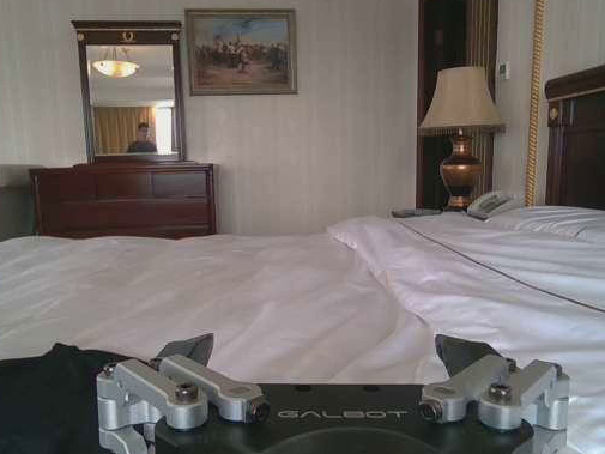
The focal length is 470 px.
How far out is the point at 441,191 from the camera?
3675mm

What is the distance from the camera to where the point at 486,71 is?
257.1cm

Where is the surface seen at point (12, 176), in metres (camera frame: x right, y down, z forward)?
(-1.756, -0.304, 2.831)

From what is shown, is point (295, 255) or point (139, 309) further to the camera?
point (295, 255)

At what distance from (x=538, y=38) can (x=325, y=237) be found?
1.434 m

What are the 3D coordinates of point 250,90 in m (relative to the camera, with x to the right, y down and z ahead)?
(-0.387, -1.025, 3.542)

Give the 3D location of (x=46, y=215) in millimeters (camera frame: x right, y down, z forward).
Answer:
(-1668, -77, 3040)

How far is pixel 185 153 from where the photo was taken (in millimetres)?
3530

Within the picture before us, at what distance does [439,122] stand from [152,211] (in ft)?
6.182

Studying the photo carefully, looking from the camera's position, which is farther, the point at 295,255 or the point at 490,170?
the point at 490,170

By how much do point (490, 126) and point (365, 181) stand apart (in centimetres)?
150.4

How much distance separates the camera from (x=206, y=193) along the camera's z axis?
3140 millimetres

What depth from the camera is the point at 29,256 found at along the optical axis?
4.279 ft

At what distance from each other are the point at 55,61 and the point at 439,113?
107.00 inches

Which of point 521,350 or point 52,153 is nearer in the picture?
point 521,350

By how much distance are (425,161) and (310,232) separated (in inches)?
41.45

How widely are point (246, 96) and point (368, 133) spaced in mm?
982

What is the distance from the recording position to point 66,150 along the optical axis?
11.315ft

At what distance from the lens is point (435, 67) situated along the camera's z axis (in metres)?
3.532

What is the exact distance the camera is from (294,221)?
12.169ft

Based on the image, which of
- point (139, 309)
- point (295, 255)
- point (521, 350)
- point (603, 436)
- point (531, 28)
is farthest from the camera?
point (531, 28)

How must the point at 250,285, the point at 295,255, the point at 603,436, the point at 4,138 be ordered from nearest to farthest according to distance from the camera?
the point at 603,436, the point at 250,285, the point at 295,255, the point at 4,138

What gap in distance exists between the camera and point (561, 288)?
0.696m
